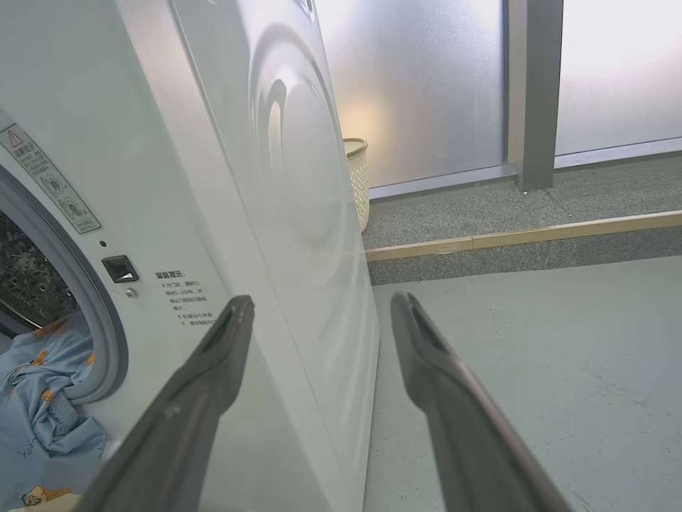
(1) Which one is deeper in the image, the spot at x=561, y=289 or the spot at x=149, y=110?
Solution: The spot at x=561, y=289.
(2) Which one is deeper in the image, the spot at x=337, y=439 or the spot at x=134, y=43?
Solution: The spot at x=337, y=439.
(3) Which one is deeper in the image, the spot at x=433, y=200 or the spot at x=632, y=272?
Solution: The spot at x=433, y=200.
(4) From this vantage point, how far off is the spot at x=391, y=238?
Solution: 1033 mm.
